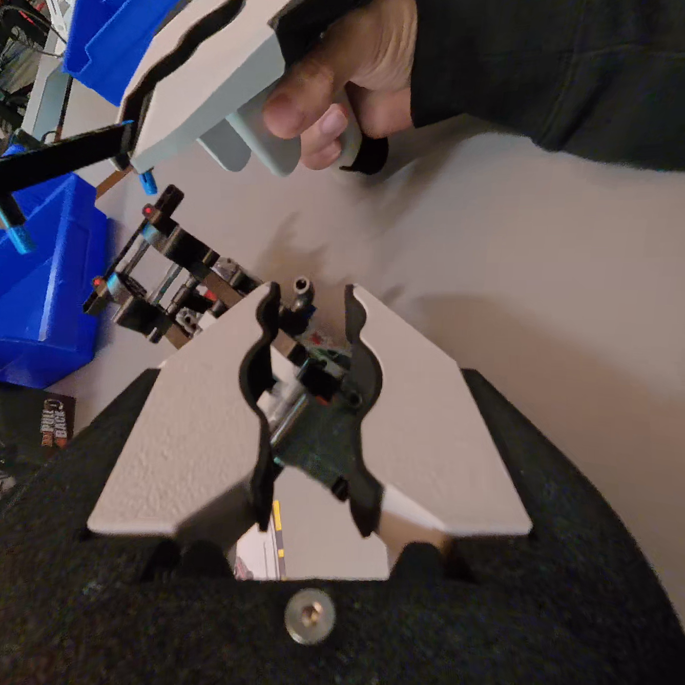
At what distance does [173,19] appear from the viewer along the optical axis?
164 mm

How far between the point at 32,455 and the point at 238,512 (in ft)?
1.088

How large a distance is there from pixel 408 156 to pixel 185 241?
0.166 metres

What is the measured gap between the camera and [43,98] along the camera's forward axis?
2.493 ft

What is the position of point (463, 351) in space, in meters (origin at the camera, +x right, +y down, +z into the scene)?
(0.058, 0.004, 0.206)

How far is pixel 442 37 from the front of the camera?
184 mm

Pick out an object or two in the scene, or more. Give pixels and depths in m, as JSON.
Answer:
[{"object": "grey table", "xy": [568, 292], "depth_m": 0.192}, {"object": "dark grey-and-black lego model", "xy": [318, 427], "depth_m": 0.152}]

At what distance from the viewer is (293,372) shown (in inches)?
5.77

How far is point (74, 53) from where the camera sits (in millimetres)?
387

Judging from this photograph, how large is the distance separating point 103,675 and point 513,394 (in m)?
0.177

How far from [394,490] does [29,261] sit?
0.584 metres

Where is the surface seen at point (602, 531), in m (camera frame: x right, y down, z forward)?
(0.039, 0.029, 0.067)

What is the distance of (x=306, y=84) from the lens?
0.515 feet

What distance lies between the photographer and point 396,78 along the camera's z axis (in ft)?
0.641

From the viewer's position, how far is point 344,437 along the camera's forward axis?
0.155m
